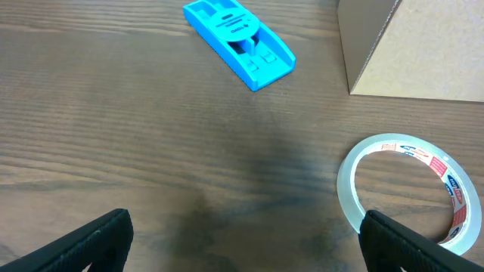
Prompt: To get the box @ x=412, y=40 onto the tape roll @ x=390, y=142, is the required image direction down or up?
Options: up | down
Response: down

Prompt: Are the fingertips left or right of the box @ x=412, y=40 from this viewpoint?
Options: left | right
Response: left

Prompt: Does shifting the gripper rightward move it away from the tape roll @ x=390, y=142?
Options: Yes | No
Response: No

